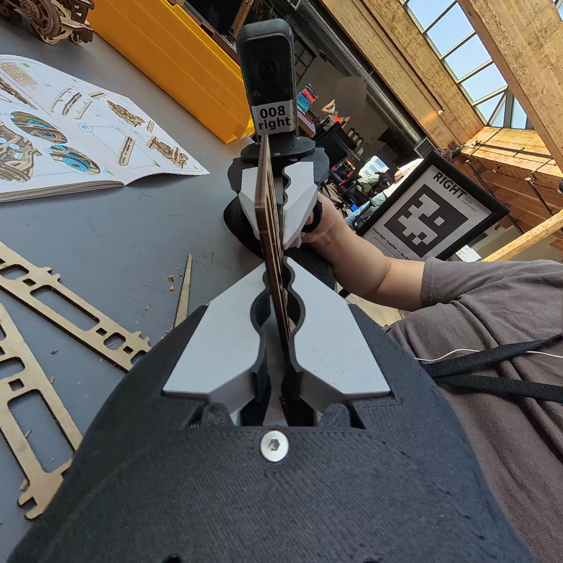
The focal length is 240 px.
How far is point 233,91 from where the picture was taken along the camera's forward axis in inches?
15.95

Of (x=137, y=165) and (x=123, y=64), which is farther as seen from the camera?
(x=123, y=64)

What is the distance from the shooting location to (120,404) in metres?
0.062

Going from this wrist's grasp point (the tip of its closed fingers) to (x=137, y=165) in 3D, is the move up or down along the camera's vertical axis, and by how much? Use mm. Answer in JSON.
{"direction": "up", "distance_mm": 95}

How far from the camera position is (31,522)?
79 mm

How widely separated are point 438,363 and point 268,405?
225 millimetres

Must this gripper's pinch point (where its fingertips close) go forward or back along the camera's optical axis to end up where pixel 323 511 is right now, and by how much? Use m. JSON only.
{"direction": "back", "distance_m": 0.111}

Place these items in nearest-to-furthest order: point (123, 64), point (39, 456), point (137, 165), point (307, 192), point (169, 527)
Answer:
point (169, 527) → point (39, 456) → point (307, 192) → point (137, 165) → point (123, 64)

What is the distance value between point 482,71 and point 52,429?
7.685 m

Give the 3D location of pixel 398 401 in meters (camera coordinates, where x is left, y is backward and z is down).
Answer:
(-0.031, -0.062, 0.032)

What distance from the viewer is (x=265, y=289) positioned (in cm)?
10.4

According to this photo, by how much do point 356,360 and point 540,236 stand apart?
546.1 centimetres

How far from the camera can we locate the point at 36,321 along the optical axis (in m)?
0.113

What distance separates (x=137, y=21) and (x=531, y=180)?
6.945 metres

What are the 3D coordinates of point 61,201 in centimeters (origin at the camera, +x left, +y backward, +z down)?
(14.9, -16.0, -5.4)

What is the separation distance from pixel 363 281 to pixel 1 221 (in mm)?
408

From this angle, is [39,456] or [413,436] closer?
[413,436]

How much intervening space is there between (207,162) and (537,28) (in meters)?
4.940

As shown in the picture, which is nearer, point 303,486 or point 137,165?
point 303,486

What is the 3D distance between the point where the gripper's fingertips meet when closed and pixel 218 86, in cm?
42.0

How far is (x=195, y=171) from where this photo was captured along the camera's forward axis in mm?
307

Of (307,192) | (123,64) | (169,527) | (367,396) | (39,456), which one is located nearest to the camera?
(169,527)

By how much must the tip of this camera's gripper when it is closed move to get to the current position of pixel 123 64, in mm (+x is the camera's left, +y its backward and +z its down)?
(251, -224, -331)

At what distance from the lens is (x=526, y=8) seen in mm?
2769

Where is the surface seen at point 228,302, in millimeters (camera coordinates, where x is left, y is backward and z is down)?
(22, -98, 9)

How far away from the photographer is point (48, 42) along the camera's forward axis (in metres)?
0.262

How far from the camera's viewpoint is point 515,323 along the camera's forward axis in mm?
272
